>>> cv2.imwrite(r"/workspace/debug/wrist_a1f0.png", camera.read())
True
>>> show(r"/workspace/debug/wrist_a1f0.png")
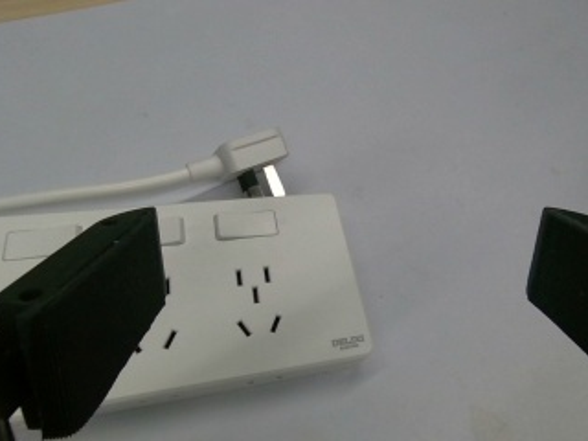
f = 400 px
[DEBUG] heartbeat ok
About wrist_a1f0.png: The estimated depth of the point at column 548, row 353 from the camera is 207 millimetres.
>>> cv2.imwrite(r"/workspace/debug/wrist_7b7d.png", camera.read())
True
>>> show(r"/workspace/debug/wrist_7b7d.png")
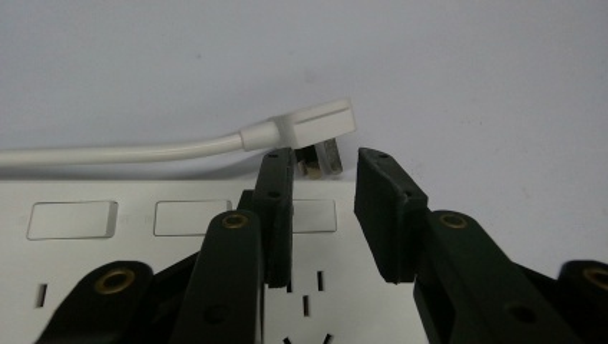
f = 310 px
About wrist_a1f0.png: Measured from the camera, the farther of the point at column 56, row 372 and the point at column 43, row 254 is the point at column 43, row 254.
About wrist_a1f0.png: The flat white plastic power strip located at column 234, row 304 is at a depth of 177 millimetres.
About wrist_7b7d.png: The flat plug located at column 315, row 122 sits 135 millimetres from the camera.
